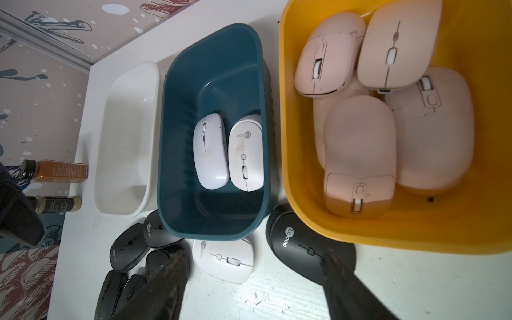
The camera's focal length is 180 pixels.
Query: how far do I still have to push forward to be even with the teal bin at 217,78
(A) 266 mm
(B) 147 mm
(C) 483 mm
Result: A
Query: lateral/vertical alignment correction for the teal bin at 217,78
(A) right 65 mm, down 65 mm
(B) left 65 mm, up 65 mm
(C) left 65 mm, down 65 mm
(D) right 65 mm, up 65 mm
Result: B
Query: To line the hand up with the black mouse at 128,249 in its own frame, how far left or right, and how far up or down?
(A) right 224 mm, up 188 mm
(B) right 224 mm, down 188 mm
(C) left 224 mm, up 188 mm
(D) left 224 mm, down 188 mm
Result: D
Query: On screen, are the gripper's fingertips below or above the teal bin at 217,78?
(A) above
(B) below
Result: B
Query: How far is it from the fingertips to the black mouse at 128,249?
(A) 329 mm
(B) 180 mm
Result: A
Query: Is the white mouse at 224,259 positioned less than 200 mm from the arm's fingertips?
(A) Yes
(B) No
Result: A
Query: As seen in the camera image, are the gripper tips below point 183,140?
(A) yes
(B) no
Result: A
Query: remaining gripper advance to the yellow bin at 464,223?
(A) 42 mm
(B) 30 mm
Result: A
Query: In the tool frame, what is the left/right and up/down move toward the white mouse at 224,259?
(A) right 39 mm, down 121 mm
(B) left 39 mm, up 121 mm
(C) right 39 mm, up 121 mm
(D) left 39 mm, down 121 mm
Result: D
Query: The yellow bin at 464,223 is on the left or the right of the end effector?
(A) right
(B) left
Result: A
